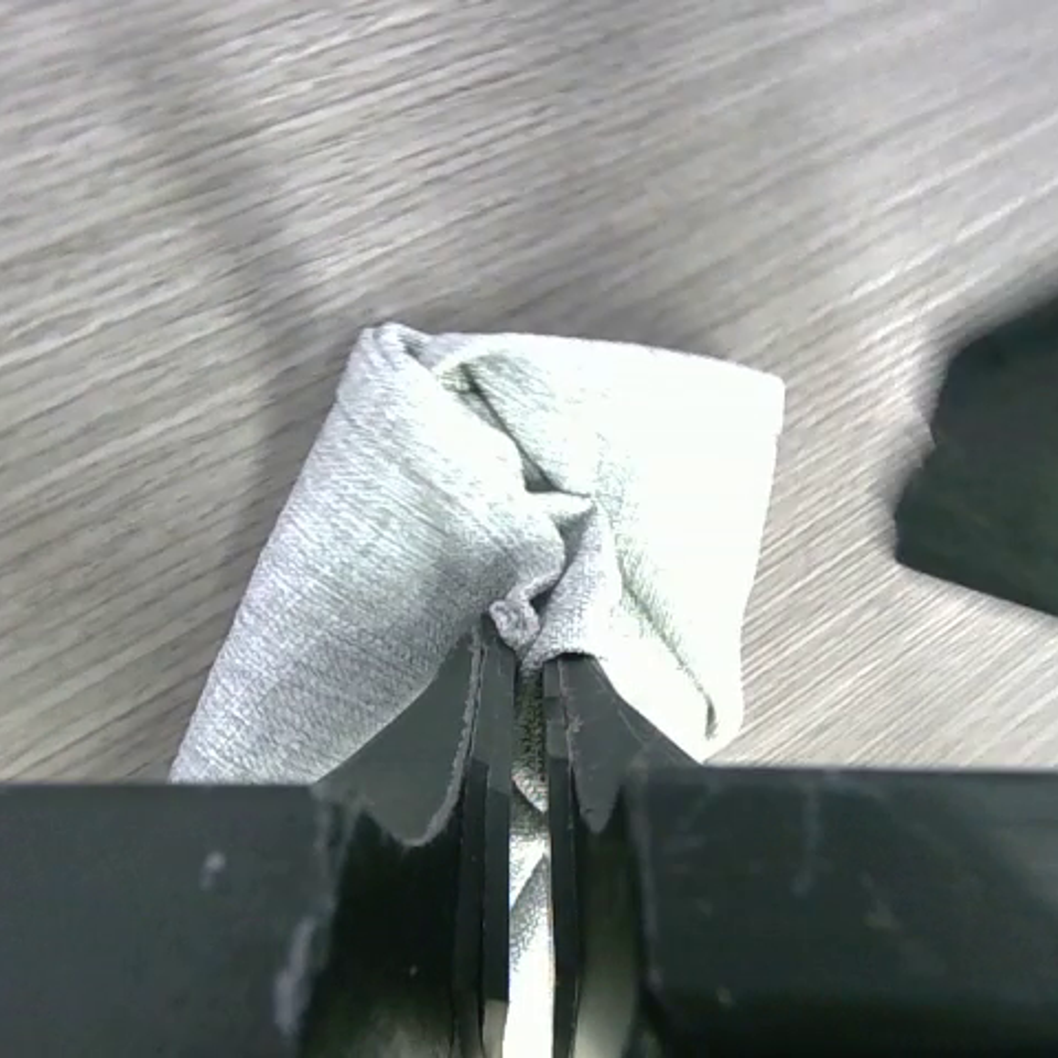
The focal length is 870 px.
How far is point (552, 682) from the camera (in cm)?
11.1
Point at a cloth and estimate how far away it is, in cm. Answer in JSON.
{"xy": [554, 486], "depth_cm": 14.6}
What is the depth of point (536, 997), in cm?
15.2
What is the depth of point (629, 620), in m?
0.151
